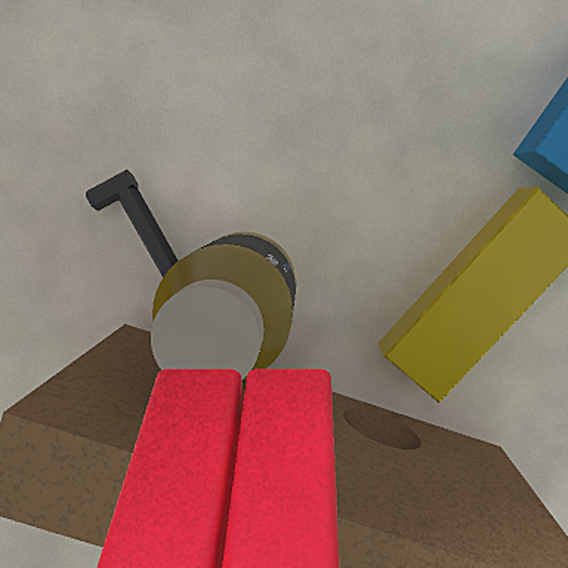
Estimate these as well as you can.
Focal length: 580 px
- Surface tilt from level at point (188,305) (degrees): 0
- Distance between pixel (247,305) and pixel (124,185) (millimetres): 113
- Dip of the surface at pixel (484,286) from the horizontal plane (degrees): 0
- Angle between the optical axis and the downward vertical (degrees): 10
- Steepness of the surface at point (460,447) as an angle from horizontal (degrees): 90
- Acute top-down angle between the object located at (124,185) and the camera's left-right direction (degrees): 62
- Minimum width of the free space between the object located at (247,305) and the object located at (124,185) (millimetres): 5
